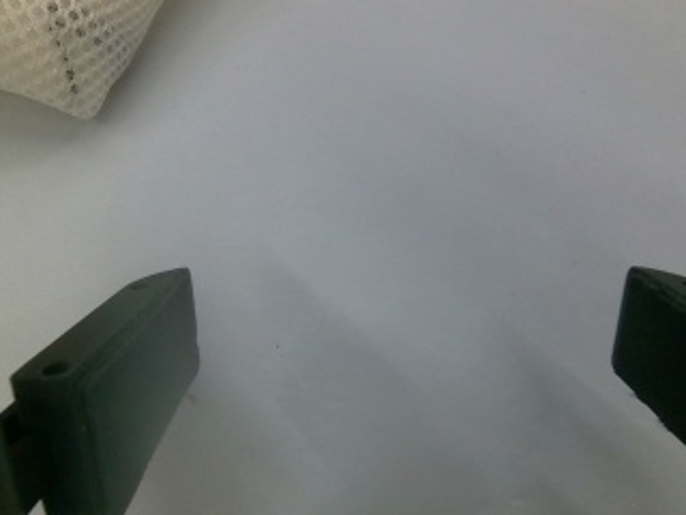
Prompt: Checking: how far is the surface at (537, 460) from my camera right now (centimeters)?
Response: 12.1

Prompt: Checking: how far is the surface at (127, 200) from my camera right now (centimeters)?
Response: 15.6

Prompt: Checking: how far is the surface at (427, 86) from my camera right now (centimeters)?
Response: 17.4

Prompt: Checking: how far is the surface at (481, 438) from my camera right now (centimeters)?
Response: 12.4

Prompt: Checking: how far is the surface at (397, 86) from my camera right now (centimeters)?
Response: 17.5

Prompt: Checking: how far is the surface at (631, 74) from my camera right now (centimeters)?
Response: 17.2

